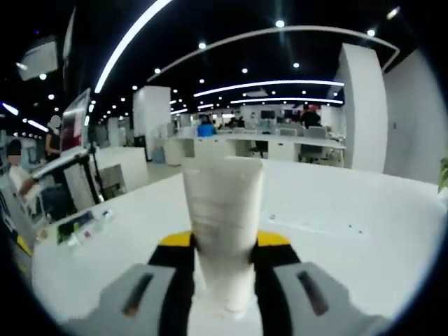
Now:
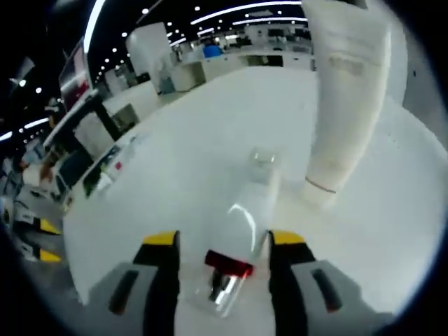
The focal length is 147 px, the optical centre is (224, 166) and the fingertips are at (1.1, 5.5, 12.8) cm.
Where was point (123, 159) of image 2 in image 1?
[92, 230]
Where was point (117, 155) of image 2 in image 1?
[88, 225]
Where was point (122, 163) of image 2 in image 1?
[91, 233]
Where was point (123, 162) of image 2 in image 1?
[91, 232]
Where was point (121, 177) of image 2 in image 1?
[88, 244]
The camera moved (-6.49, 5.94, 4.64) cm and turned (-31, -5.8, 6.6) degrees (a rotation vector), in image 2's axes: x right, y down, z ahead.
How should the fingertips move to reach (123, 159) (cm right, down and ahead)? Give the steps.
Match in image 1: (92, 230)
Lens distortion: too large to triangulate
Depth ~ 25.6 cm
Right of the camera ~ -21.1 cm
Down from the camera ~ -1.4 cm
From the fingertips = (right, down, depth) - fingertips = (-21.1, -1.4, 25.6) - (1.1, 5.5, 12.8) = (-22.2, -6.9, 12.8) cm
Would the fingertips close on that exact spot? no
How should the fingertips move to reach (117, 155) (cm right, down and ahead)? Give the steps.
Match in image 1: (88, 225)
Lens distortion: too large to triangulate
Depth ~ 24.4 cm
Right of the camera ~ -21.8 cm
Down from the camera ~ -2.2 cm
From the fingertips = (right, down, depth) - fingertips = (-21.8, -2.2, 24.4) - (1.1, 5.5, 12.8) = (-22.9, -7.7, 11.6) cm
Would the fingertips close on that exact spot? no
